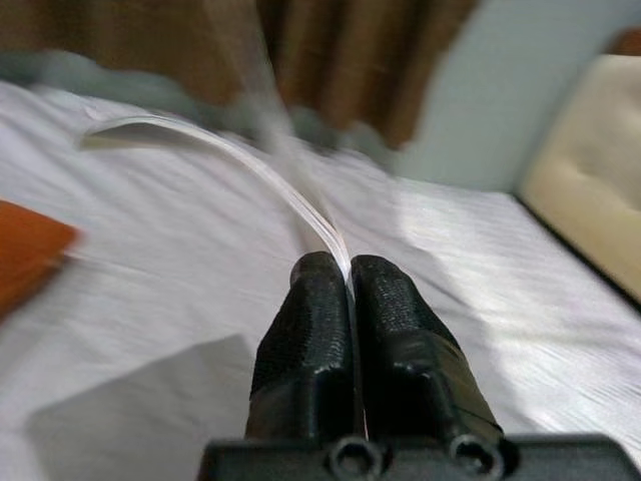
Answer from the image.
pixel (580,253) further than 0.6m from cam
yes
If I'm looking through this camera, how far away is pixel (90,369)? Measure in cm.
The camera is 36.0cm from pixel (90,369).
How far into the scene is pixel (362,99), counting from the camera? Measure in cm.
The depth is 84.5cm.
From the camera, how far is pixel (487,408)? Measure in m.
It's roughly 0.065m from the lens.
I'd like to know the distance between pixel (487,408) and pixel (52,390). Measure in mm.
Around 382mm, point to point.
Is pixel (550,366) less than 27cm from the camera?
no
